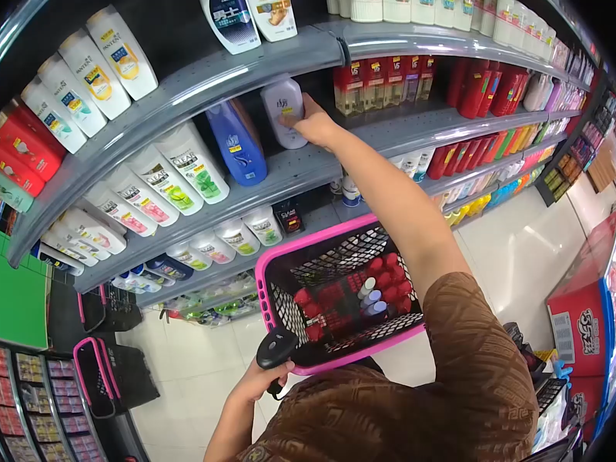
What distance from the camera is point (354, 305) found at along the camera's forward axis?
0.99 m

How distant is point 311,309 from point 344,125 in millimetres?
624

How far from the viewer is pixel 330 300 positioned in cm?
103.7

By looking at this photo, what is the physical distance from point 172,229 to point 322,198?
518 mm

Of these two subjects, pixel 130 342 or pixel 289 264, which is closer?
pixel 289 264

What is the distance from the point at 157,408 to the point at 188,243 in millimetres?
1629

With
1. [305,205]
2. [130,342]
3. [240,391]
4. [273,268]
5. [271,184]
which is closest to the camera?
[240,391]

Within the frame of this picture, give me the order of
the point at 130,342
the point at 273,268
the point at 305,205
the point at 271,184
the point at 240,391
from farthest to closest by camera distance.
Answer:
the point at 130,342
the point at 305,205
the point at 273,268
the point at 271,184
the point at 240,391

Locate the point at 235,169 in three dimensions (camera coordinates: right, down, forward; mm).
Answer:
(-149, -128, 464)

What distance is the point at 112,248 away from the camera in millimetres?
475

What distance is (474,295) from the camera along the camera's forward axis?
8.78 inches

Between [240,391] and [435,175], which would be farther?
[435,175]

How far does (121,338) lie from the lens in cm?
144.2

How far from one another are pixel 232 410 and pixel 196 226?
41.0cm

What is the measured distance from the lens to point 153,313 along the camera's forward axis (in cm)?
150.3

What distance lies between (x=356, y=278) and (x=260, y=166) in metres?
0.76

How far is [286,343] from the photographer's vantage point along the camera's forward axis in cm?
41.2

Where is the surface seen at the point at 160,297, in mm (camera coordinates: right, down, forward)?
(-613, 274, 822)

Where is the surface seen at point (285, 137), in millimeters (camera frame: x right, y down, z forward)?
(-48, -213, 508)

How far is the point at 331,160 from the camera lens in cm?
51.9

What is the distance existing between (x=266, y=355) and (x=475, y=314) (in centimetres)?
35.7

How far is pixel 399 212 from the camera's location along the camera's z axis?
33.5cm

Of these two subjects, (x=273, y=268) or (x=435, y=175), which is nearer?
(x=273, y=268)
